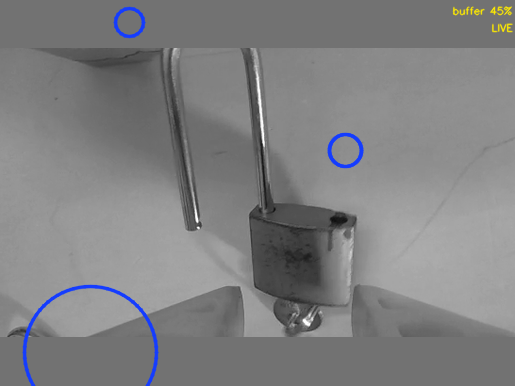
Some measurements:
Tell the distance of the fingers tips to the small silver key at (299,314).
2.7 centimetres
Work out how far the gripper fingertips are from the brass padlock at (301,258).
1.4 centimetres
